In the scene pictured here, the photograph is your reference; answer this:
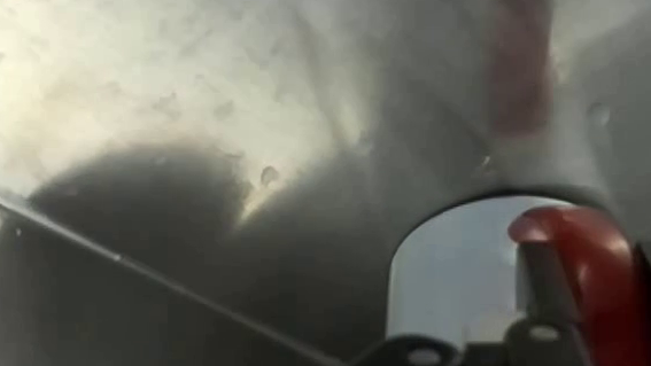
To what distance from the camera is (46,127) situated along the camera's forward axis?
0.668 ft

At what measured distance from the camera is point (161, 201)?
22.6cm

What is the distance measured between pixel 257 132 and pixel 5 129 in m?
0.056

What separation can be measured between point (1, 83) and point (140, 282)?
76 millimetres

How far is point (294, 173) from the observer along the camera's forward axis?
221mm

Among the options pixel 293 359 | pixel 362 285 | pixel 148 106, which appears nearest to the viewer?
pixel 148 106

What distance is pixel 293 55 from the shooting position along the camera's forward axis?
18.9 cm

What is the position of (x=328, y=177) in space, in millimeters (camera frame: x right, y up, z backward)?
(1, 1, -222)

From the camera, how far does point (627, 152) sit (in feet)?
0.709

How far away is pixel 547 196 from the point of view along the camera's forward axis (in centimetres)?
23.1

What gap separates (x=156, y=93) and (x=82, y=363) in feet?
0.238

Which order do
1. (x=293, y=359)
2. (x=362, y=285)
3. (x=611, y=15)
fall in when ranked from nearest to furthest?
1. (x=611, y=15)
2. (x=362, y=285)
3. (x=293, y=359)

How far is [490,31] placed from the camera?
0.184 meters

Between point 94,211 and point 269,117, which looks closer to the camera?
point 269,117

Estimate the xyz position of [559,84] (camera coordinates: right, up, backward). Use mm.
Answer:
(56, 24, -197)

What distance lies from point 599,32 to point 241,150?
0.091m

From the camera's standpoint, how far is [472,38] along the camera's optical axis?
0.607ft

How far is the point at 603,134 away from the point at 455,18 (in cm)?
5.8

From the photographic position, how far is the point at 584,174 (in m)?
0.224

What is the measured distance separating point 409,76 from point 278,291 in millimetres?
96

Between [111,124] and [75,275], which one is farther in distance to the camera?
[75,275]

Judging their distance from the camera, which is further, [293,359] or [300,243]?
[293,359]

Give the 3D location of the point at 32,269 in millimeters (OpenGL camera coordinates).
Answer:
(-72, -21, -222)
